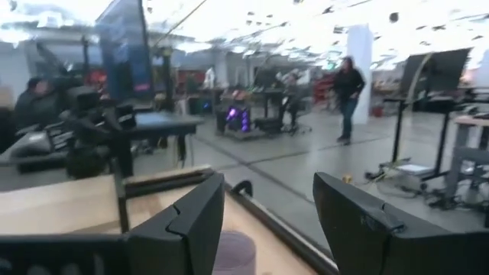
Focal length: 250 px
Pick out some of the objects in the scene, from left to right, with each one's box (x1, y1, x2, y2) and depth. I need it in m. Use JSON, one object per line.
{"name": "black standing desk", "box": [0, 112, 203, 167], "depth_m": 1.087}
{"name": "large black monitor", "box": [96, 0, 154, 99], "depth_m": 1.026}
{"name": "purple cup", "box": [212, 231, 256, 275], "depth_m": 0.345}
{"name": "computer with purple lights", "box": [226, 106, 251, 132], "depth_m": 4.951}
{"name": "black standing desk", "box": [253, 89, 284, 118], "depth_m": 5.180}
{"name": "black computer monitor", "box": [254, 66, 283, 89], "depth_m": 5.183}
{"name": "office chair", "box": [283, 89, 313, 136], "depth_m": 5.561}
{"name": "black computer monitor", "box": [400, 48, 471, 93], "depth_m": 2.576}
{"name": "gray workbench", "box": [445, 115, 489, 199], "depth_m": 2.247}

